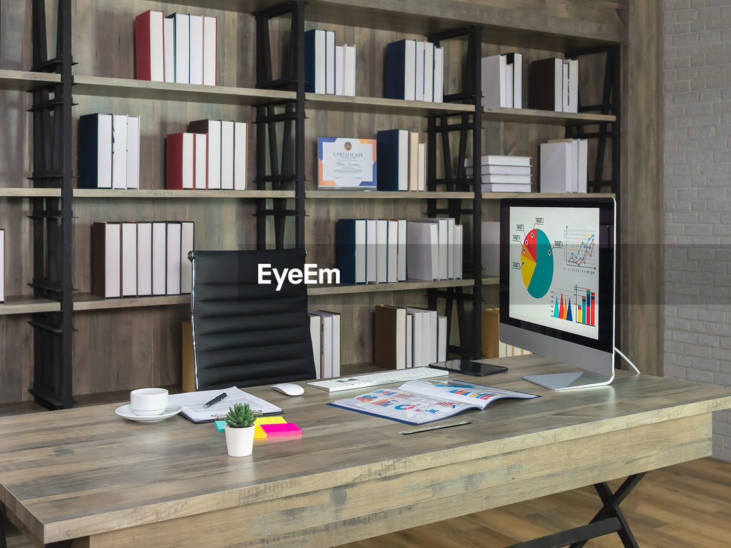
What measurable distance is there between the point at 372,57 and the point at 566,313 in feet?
7.16

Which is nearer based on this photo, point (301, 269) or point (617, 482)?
point (301, 269)

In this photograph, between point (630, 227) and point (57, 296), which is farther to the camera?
point (630, 227)

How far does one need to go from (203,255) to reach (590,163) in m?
2.85

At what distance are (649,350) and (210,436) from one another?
3.40 m

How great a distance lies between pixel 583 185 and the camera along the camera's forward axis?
4476 millimetres

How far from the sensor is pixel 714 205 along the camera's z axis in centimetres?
419

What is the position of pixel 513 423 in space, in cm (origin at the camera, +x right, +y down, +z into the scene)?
(34, 35, 183)

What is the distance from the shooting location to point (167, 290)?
3.18 m

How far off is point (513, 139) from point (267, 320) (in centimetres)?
225

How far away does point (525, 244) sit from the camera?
2415 millimetres

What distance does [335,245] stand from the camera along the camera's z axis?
3.87m

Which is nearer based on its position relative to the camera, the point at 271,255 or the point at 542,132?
the point at 271,255

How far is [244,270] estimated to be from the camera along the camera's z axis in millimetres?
2741

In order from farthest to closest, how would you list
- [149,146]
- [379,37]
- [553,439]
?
[379,37] → [149,146] → [553,439]

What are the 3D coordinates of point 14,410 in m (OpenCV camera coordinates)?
(-1.34, 0.52, 3.00)

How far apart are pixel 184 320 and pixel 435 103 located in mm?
1545

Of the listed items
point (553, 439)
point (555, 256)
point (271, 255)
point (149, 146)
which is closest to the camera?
point (553, 439)

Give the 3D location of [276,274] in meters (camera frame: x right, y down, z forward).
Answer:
(-0.32, 0.00, 2.83)

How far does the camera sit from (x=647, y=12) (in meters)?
4.43

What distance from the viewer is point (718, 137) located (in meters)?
4.16

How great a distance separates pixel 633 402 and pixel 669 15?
10.2ft

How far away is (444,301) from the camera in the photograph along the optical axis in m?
4.25
